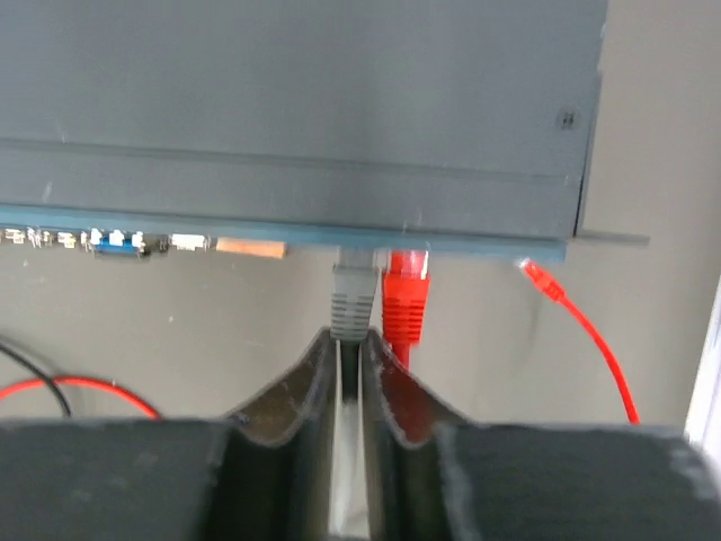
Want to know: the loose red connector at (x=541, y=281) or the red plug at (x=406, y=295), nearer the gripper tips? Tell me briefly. That would be the red plug.
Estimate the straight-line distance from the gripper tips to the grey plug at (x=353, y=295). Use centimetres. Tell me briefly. Estimated at 2.4 cm.
